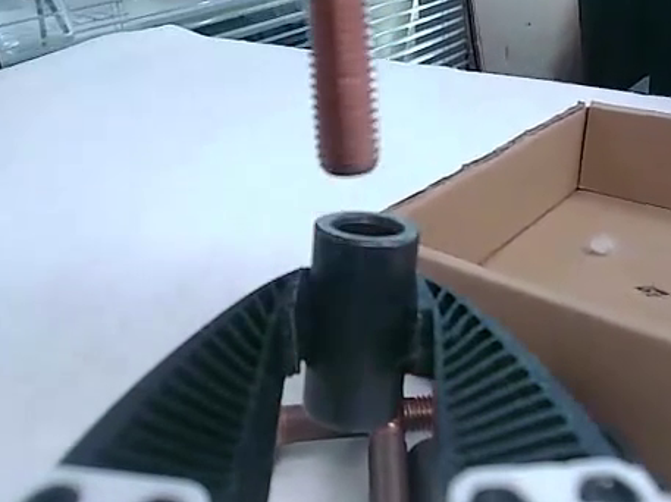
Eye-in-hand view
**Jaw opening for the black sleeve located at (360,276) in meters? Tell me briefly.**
Probably around 0.020m.

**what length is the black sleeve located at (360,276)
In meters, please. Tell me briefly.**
0.041m.

